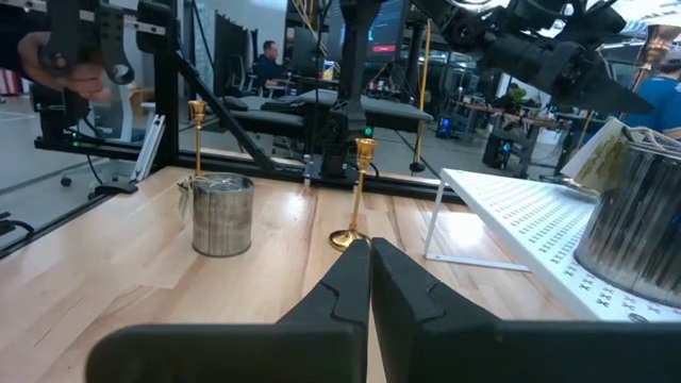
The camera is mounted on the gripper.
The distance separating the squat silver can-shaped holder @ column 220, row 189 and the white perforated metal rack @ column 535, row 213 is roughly 357 mm.
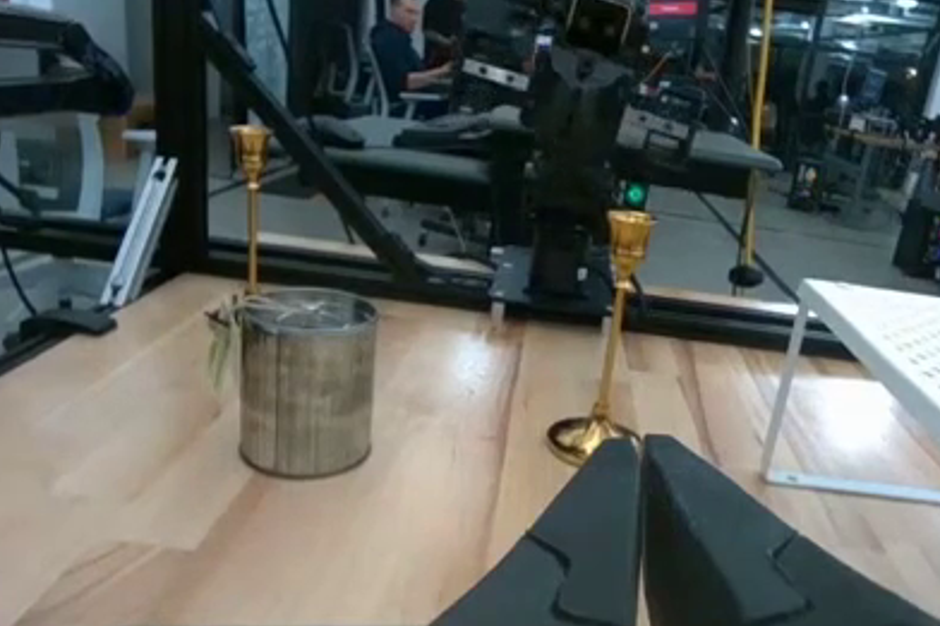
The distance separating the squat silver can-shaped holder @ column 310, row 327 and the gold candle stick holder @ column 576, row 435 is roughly 194 mm.
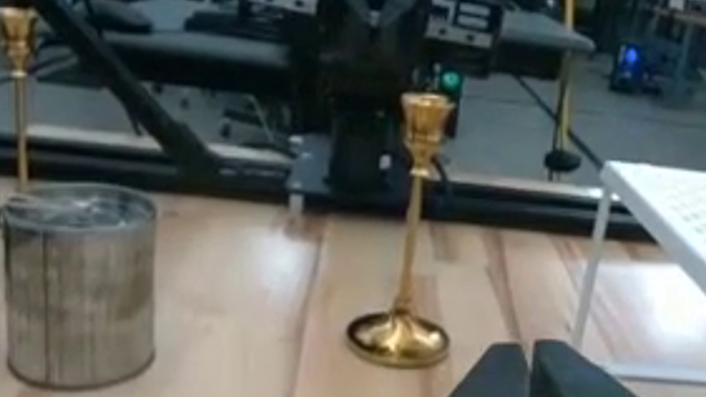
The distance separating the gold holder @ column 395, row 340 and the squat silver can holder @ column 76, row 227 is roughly 197 mm.
